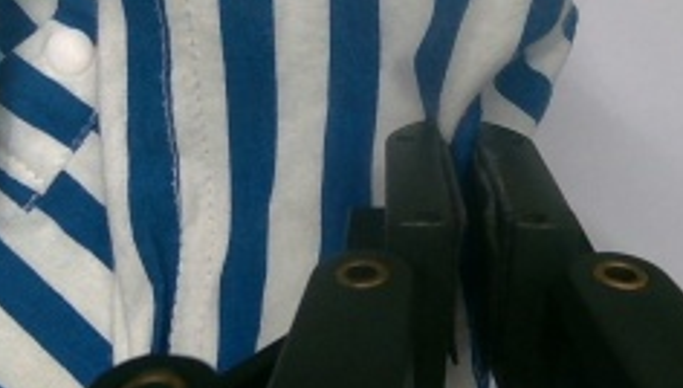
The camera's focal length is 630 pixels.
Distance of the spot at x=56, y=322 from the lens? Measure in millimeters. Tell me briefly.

The range from the camera to the spot at x=56, y=322 is 125 millimeters.

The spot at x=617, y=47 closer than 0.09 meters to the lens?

No.

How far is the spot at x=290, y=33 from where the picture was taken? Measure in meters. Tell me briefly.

Seen from the camera, the spot at x=290, y=33 lies at a depth of 0.106 meters.

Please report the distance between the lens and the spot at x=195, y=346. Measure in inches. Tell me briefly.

The spot at x=195, y=346 is at a depth of 4.5 inches.

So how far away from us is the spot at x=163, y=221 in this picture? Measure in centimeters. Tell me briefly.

Seen from the camera, the spot at x=163, y=221 lies at a depth of 12.0 centimeters.

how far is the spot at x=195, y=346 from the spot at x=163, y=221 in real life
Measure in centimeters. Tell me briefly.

distance from the spot at x=163, y=221 to the spot at x=195, y=346 is roughly 2.3 centimeters

